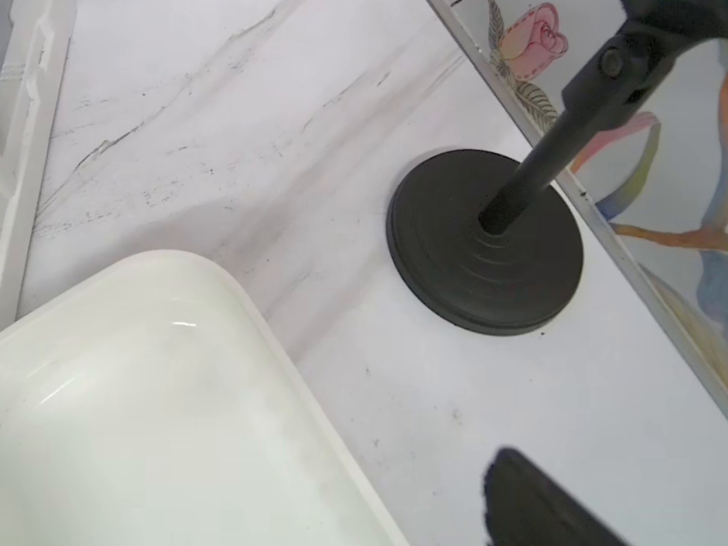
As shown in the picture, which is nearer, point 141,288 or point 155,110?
point 141,288

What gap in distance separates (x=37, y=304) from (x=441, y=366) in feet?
0.793

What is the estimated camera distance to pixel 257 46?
390mm

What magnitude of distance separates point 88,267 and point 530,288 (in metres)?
0.266

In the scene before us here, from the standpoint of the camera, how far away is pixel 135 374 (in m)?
0.281

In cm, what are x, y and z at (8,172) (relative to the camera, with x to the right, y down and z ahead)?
(-21.3, -5.4, 26.9)

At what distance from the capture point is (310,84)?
1.264ft

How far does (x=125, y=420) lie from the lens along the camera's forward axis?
0.896 ft

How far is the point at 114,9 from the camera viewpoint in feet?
1.243

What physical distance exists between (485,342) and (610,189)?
172 mm

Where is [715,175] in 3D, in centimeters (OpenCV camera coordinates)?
(19.8, -5.8, 36.4)

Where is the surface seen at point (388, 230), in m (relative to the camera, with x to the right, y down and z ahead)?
(0.013, -0.027, 0.345)

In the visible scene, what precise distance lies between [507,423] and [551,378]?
0.037 m

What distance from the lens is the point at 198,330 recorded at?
0.294 meters

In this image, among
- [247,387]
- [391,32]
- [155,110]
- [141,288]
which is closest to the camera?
[141,288]

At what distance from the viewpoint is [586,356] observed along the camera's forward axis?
1.143 feet

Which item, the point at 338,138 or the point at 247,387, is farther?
the point at 338,138

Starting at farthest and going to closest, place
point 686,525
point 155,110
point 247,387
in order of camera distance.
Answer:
point 155,110 > point 686,525 > point 247,387

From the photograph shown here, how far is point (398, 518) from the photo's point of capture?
0.294 metres

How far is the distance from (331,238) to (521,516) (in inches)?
9.98

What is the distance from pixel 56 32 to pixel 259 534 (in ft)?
1.112

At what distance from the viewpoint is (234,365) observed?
0.961 feet

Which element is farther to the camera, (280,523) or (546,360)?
(546,360)
